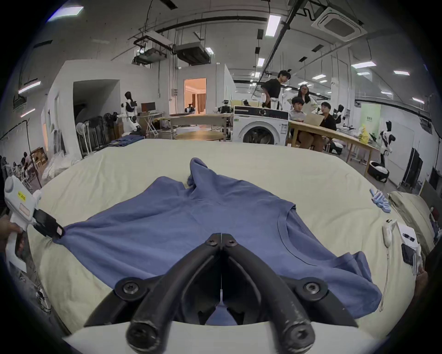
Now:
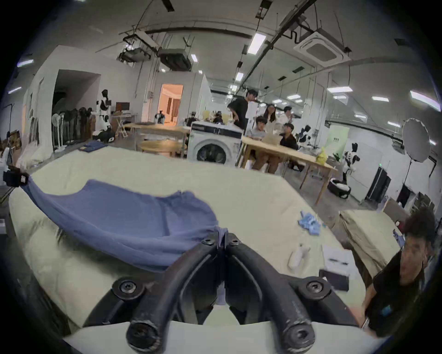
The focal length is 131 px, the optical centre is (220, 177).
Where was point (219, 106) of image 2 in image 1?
[244, 95]
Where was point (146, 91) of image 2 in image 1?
[169, 89]
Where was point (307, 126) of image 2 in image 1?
[340, 106]
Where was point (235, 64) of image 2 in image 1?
[252, 51]
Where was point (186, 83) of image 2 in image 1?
[209, 76]
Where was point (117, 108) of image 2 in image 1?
[143, 109]
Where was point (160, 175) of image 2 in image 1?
[221, 158]
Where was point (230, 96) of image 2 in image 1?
[253, 84]
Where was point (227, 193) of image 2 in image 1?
[304, 172]
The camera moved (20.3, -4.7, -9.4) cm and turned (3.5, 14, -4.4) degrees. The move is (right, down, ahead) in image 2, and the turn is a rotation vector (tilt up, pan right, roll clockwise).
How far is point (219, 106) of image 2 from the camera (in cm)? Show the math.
Match in image 1: (244, 95)
Lens distortion: too large to triangulate
Depth ≈ 759.9 cm
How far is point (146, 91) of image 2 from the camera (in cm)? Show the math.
Match in image 1: (169, 89)
Lens distortion: too large to triangulate
Depth ≈ 448.9 cm
